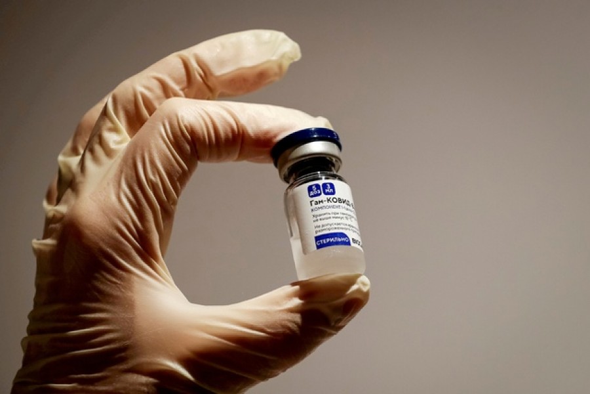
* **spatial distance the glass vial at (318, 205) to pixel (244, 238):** 13 centimeters
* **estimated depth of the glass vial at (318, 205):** 23 centimeters
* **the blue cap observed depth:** 24 centimeters
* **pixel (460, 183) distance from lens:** 36 centimeters
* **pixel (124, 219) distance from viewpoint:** 25 centimeters
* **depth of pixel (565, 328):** 35 centimeters
